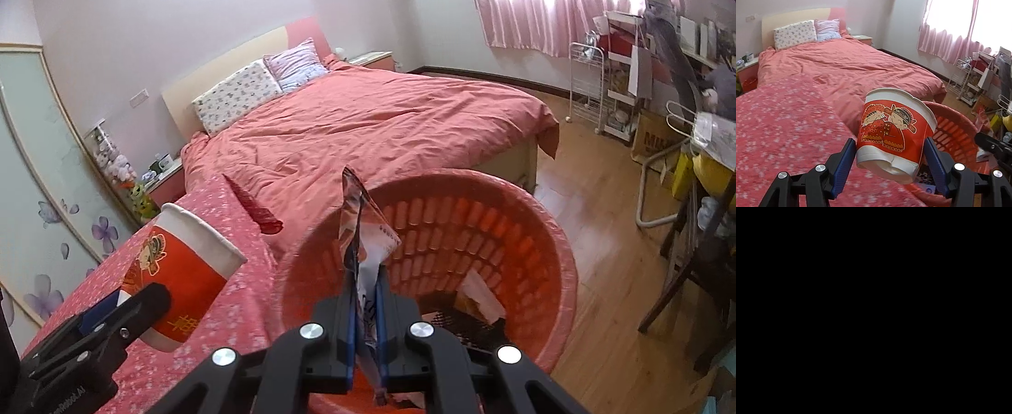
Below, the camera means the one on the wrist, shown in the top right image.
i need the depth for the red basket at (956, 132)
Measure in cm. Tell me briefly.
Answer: Roughly 38.0cm from the viewpoint.
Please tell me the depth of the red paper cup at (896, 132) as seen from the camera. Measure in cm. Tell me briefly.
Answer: Looks like 10.5cm.
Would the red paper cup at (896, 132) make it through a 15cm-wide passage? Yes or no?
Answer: yes
